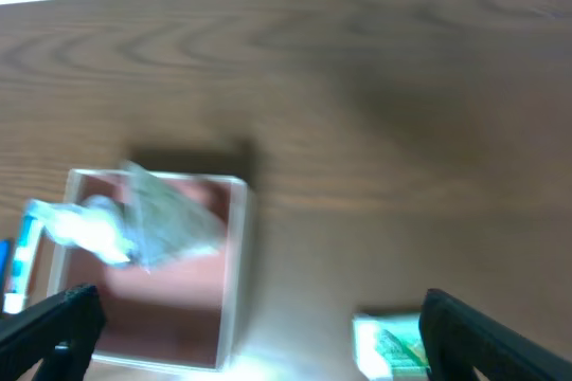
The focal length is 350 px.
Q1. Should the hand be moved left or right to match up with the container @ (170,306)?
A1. Left.

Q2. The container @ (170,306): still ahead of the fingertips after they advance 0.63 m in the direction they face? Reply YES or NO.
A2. NO.

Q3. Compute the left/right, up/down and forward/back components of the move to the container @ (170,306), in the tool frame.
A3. Left by 0.109 m / down by 0.241 m / forward by 0.257 m.

